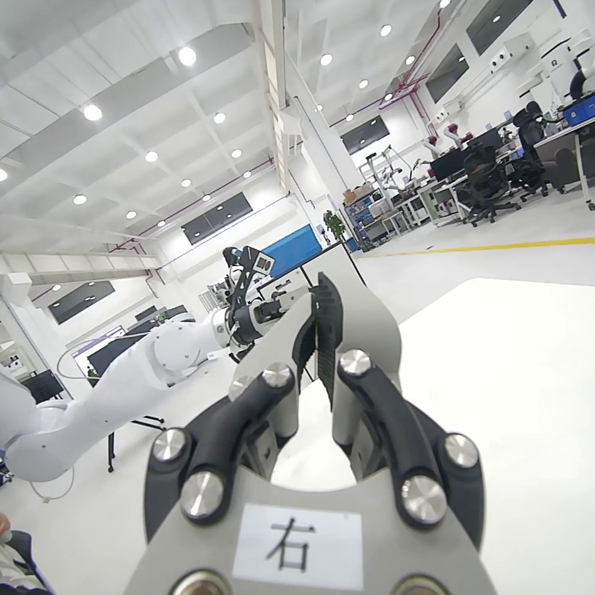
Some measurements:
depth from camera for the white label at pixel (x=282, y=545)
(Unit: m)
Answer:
Somewhere near 0.052 metres.
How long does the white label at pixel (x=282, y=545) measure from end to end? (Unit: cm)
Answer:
Roughly 2.2 centimetres at its longest.
